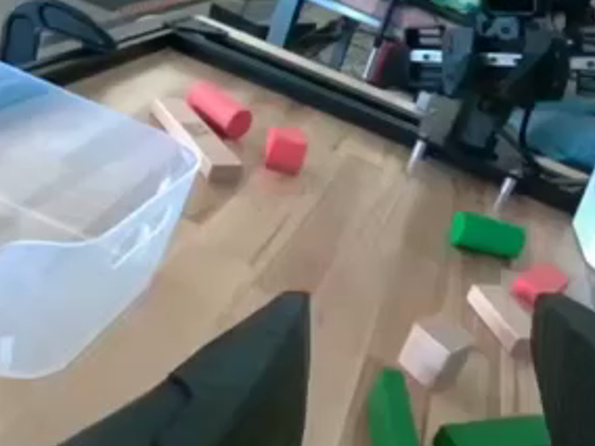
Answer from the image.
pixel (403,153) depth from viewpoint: 29.5 inches
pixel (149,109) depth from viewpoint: 25.0 inches
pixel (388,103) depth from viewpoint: 33.2 inches
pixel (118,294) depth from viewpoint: 14.2 inches
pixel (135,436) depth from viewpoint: 2.5 inches
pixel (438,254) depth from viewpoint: 22.1 inches
